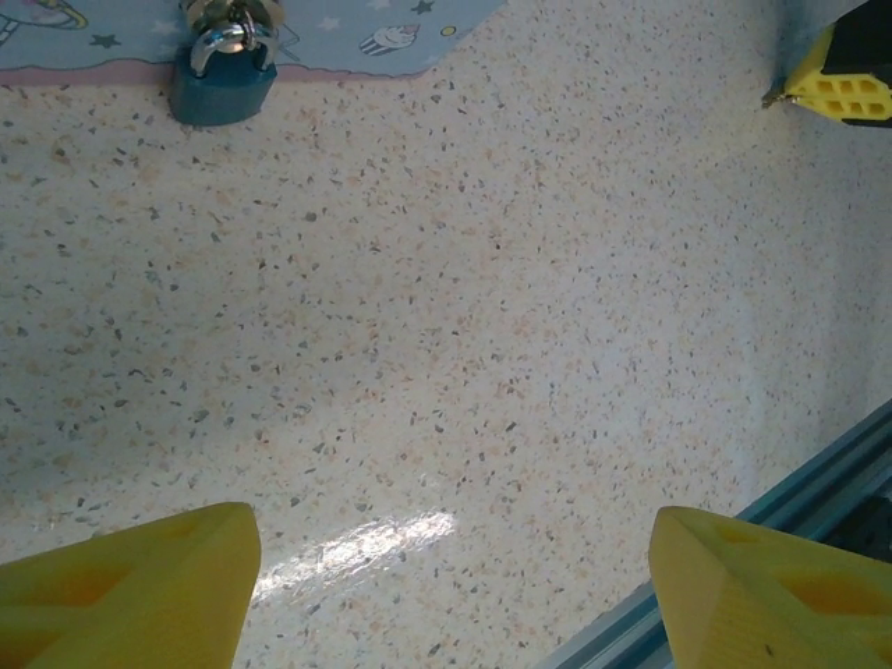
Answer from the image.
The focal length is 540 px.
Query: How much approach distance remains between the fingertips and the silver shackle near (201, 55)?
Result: The fingertips would come level with the silver shackle near (201, 55) after a forward move of 7.7 cm.
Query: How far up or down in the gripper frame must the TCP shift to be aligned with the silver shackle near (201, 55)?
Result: In the end effector frame, the vertical misalignment between the approach axis and the silver shackle near (201, 55) is 7.4 cm up.
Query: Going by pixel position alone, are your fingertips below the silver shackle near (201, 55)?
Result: Yes.
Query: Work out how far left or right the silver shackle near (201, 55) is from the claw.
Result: The sideways correction needed to align the end effector with the silver shackle near (201, 55) is 6.1 cm left.
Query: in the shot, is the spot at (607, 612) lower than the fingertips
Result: Yes.
